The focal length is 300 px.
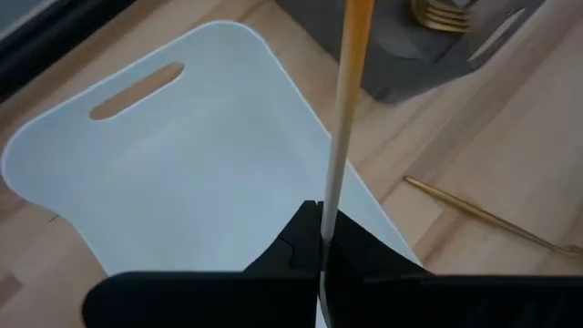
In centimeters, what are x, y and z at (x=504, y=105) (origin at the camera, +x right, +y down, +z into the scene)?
(18.5, -5.4, 25.6)

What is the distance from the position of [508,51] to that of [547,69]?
0.04 meters

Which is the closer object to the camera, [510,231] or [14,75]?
[14,75]

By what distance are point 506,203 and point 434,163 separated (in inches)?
2.82

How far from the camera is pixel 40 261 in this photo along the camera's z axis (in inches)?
7.66

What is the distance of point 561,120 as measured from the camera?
0.859 ft

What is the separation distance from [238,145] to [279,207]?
5.5 centimetres

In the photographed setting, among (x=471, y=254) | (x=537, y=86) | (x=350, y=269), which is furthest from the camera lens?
(x=537, y=86)

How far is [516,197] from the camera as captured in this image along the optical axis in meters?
0.25

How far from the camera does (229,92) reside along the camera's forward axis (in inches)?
8.75

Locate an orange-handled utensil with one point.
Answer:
[344,100]

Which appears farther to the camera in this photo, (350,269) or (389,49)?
(389,49)

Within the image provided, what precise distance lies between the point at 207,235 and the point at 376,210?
12.8cm

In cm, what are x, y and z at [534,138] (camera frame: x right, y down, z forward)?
(21.2, -2.5, 25.6)

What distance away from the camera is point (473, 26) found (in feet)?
0.83

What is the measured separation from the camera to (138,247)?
7.95 inches

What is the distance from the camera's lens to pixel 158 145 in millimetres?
211

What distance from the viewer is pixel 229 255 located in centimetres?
21.0
